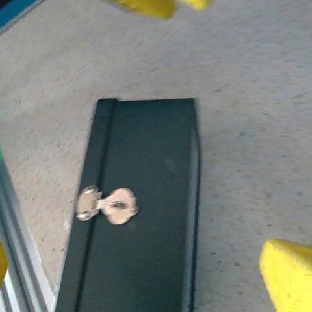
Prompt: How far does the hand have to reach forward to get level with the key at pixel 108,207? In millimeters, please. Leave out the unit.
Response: 66

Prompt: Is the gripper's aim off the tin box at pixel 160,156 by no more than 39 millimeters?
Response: Yes

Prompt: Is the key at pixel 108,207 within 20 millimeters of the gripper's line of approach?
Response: No

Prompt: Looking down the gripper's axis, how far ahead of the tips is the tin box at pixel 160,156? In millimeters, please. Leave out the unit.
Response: 85

